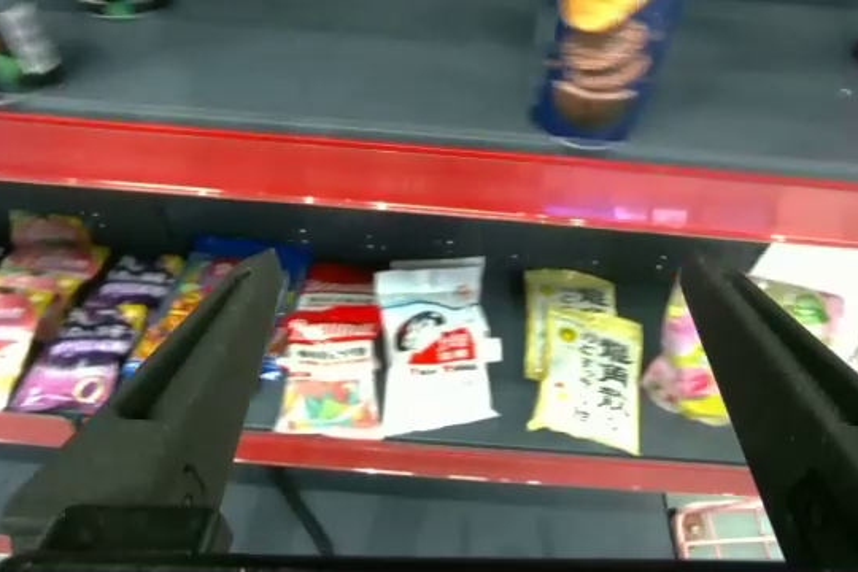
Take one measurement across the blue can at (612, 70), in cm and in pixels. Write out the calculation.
Actual size ≈ 5.8 cm
Edges: (548, 54), (653, 80)
Apparent size = sqrt((653 - 548)^2 + (80 - 54)^2) = 108 px
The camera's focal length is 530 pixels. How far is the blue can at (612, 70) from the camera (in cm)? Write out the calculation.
Distance = focal length * actual size / apparent size = 530 * 5.8 / 108 = 28.5 cm
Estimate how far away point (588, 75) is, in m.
0.279
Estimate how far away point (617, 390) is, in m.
0.658
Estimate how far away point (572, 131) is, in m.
0.303
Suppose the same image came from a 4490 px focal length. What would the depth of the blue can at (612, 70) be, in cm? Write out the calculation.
Distance = focal length * actual size / apparent size = 4490 * 5.8 / 108 = 241.1 cm
